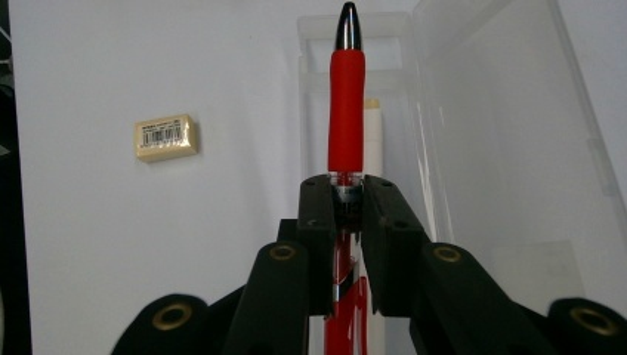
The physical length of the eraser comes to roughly 0.036 m.
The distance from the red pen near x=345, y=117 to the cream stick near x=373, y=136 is 0.109 m.
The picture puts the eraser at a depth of 0.187 m.
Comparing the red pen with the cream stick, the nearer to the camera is the red pen.
